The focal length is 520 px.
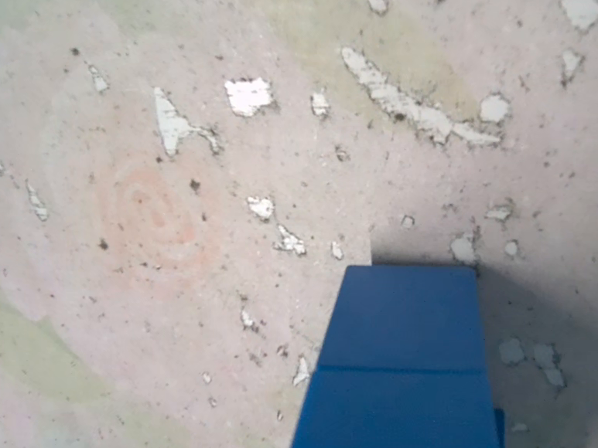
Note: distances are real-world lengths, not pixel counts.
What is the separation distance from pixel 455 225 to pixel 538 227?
0.020 meters

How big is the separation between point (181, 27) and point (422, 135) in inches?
2.47

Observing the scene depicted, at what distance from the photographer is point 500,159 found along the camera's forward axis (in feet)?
0.375

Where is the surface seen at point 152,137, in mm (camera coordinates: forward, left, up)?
(145, 37, 22)

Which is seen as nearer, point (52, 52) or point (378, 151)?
point (378, 151)

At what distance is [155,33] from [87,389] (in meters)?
0.120

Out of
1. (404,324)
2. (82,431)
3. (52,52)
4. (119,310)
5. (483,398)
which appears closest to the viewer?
(483,398)

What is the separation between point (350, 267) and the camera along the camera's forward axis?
12.9 centimetres

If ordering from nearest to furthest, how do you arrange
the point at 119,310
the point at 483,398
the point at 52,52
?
the point at 483,398, the point at 52,52, the point at 119,310

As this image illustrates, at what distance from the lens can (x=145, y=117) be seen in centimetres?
14.3

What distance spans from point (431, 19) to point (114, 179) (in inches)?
3.78

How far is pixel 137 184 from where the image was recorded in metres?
0.153

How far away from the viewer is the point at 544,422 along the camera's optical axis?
0.451 feet

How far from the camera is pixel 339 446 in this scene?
8.1cm

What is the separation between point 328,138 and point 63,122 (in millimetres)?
75

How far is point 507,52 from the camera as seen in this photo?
0.105 m

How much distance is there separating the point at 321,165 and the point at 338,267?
0.088 feet

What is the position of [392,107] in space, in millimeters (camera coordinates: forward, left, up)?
(119, -22, 25)

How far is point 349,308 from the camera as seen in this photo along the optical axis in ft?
0.373

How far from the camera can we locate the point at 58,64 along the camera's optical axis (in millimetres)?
146

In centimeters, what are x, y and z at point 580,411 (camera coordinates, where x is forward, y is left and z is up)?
(13.2, -7.6, -4.7)

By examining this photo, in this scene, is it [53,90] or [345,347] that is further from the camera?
[53,90]

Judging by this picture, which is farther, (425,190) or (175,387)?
(175,387)
